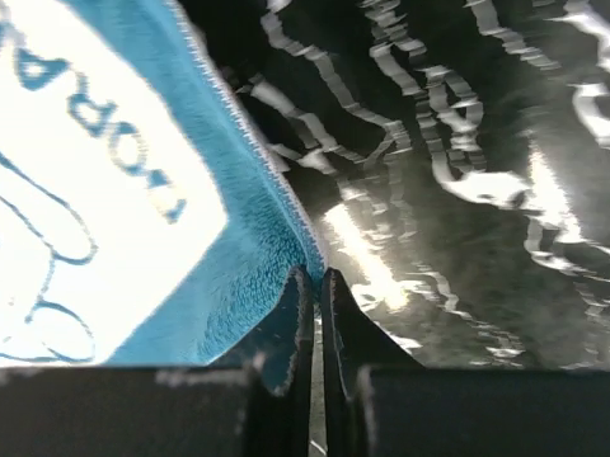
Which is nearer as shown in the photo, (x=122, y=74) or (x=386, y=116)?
(x=386, y=116)

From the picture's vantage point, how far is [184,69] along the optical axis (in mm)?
204

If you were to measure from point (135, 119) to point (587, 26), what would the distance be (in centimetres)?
18.1

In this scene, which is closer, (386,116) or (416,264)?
(386,116)

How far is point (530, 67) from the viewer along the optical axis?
0.551 feet

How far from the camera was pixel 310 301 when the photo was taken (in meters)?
0.118

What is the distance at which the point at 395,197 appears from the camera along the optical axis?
0.672 ft

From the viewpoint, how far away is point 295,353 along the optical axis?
0.086m

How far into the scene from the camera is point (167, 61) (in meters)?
0.205

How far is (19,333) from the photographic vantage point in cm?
31.3

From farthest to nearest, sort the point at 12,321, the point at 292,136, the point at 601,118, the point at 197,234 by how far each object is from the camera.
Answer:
the point at 12,321, the point at 197,234, the point at 292,136, the point at 601,118

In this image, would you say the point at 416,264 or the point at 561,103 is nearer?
the point at 561,103

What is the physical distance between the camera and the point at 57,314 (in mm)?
296

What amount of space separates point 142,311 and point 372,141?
0.530 feet

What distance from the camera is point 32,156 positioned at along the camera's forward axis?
245 millimetres

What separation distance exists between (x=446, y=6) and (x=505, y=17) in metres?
0.020

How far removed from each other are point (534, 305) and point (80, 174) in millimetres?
217

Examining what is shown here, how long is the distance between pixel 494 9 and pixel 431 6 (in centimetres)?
2.1

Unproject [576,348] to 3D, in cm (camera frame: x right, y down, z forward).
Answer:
(11.9, 5.3, 21.3)

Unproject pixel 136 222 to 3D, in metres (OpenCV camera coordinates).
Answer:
(-0.083, -0.003, 0.249)

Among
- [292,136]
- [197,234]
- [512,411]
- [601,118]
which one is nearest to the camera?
[512,411]

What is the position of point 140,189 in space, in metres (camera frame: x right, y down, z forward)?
(-0.078, -0.018, 0.238)

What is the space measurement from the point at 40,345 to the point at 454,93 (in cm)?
28.5
